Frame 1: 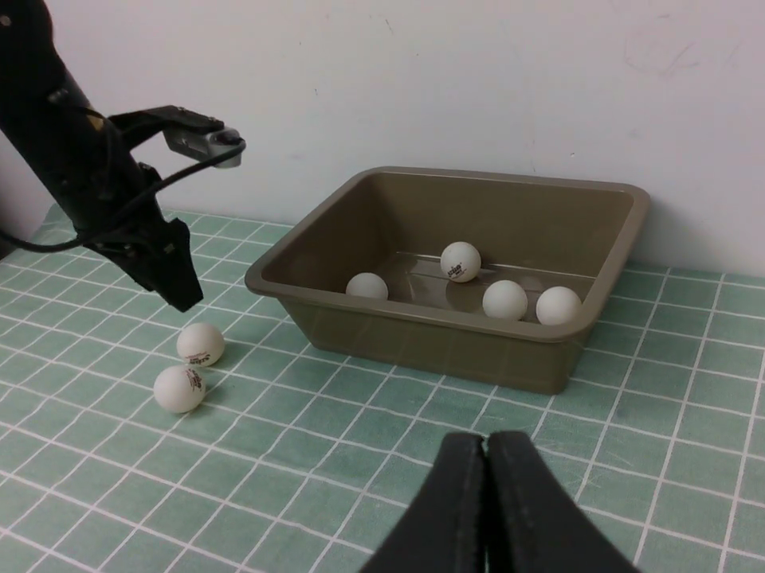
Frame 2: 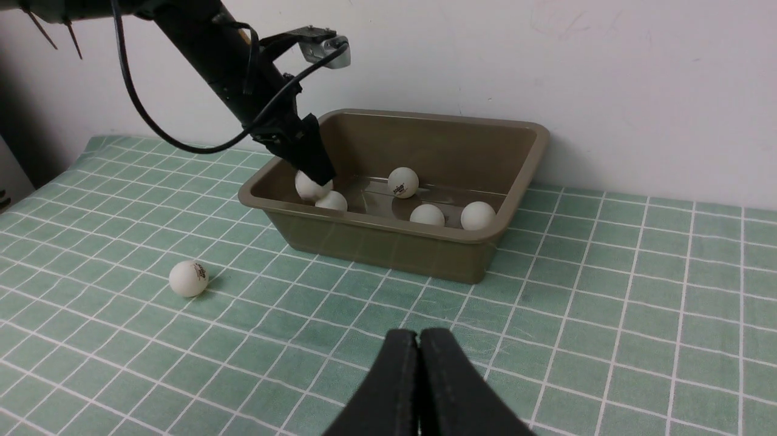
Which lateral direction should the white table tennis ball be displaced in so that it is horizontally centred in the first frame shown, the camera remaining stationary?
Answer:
right
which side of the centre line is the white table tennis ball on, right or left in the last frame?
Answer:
left
